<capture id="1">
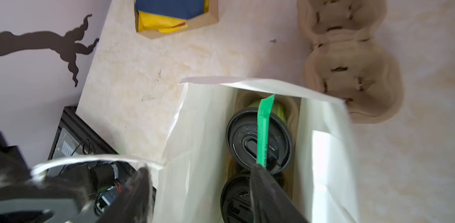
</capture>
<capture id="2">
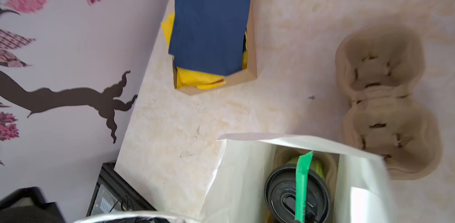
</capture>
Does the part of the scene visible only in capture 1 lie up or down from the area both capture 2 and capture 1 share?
down
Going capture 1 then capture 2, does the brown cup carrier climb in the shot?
no
